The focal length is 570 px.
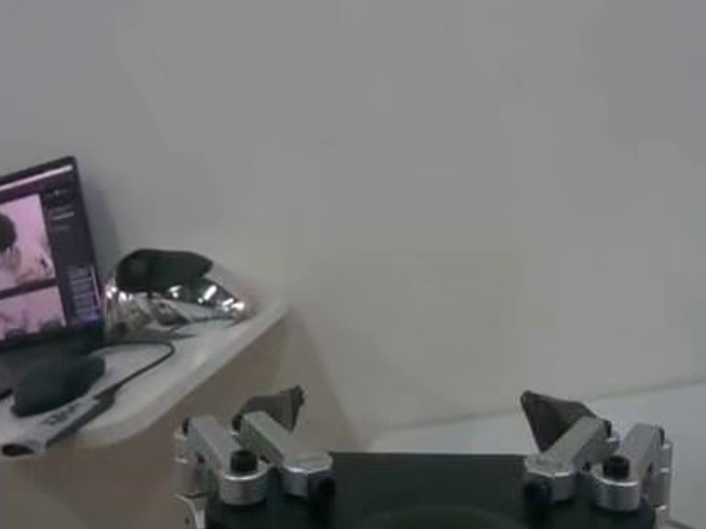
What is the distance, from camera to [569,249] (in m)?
0.656

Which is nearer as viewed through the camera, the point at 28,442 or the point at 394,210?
the point at 28,442

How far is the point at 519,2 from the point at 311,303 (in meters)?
0.443

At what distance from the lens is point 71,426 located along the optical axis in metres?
0.443

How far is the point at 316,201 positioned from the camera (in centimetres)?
72.7

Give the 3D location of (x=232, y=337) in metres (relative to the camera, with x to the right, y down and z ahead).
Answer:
(-0.133, 0.081, 0.642)

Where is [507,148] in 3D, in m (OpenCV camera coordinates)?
(0.183, -0.136, 0.653)

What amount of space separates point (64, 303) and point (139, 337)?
164 millimetres

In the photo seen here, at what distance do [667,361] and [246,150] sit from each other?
58.3 centimetres

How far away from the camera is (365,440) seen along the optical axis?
77.4 cm

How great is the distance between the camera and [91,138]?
79.6 cm

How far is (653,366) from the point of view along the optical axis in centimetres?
65.4

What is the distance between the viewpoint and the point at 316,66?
693 mm

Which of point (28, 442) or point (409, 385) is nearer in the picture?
point (28, 442)

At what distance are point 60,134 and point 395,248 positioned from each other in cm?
49.5

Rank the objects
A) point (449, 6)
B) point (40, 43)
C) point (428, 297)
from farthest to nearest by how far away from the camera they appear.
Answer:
point (40, 43)
point (428, 297)
point (449, 6)

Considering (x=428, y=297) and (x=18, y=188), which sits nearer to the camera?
(x=428, y=297)

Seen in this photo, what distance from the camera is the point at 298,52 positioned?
0.695 metres

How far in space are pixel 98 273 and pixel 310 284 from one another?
30.3 cm

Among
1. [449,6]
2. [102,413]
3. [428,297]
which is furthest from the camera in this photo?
[428,297]

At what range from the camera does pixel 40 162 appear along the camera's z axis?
82.8 centimetres

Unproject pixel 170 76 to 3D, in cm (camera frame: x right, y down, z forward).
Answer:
(-23.4, -24.3, 74.6)

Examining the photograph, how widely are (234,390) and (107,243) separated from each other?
276 mm
